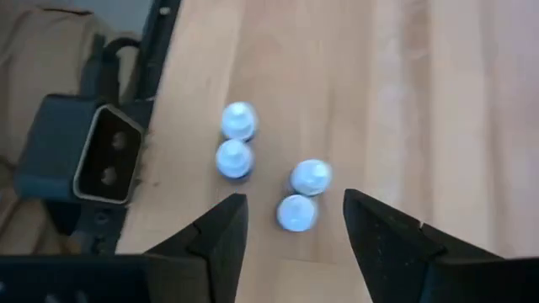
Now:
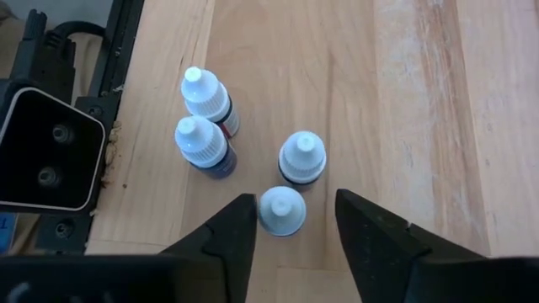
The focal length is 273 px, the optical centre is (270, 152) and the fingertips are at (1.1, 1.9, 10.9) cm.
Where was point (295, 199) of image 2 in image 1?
[307, 206]
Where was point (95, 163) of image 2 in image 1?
[134, 165]
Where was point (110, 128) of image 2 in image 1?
[145, 134]
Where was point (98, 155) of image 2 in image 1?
[137, 157]
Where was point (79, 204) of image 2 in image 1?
[123, 199]
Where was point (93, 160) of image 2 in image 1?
[133, 162]
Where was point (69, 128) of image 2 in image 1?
[123, 137]
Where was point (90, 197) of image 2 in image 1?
[129, 192]
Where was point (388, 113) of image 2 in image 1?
[373, 142]
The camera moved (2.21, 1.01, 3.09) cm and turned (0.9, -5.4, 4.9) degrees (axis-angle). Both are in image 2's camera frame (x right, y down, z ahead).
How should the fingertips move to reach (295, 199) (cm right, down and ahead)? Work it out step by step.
Same point in image 1: (307, 206)
Lens distortion: small
Without the rotation = (307, 206) rotated by (-0.9, 5.4, -4.9) degrees = (339, 207)
Parallax in x = 339 - 295 = 44 px
Pixels from centre = 339 - 270 = 69 px
Depth = (focal length * move right - pixels from centre * move ahead) / parallax = (273 * 2.21 - 69 * 3.09) / 44 = (603.33 - 213.21) / 44 = 390.12 / 44 = 8.9 cm
Right of the camera = (x - centre x) * depth / focal length = (295 - 270) * 8.9 / 273 = 0.8 cm
Down from the camera = (y - centre y) * depth / focal length = (199 - 152) * 8.9 / 273 = 1.5 cm
From the fingertips = (right, down, depth) - fingertips = (0.8, 1.5, 8.9) - (1.1, 1.9, 10.9) = (-0.3, -0.4, -2.0) cm
Would closing now pinch that exact spot? maybe
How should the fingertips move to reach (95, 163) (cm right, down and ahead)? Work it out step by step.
Same point in image 1: (134, 165)
Lens distortion: small
Without the rotation = (134, 165) rotated by (-0.9, 5.4, -4.9) degrees = (166, 179)
Parallax in x = 166 - 95 = 71 px
Pixels from centre = 166 - 270 = -104 px
Depth = (focal length * move right - pixels from centre * move ahead) / parallax = (273 * 2.21 - (-104) * 3.09) / 71 = (603.33 - (-321.36)) / 71 = 924.69 / 71 = 13.0 cm
Right of the camera = (x - centre x) * depth / focal length = (95 - 270) * 13.0 / 273 = -8.3 cm
Down from the camera = (y - centre y) * depth / focal length = (163 - 152) * 13.0 / 273 = 0.5 cm
From the fingertips = (right, down, depth) - fingertips = (-8.3, 0.5, 13.0) - (1.1, 1.9, 10.9) = (-9.4, -1.4, 2.1) cm
Would closing now pinch that exact spot? no
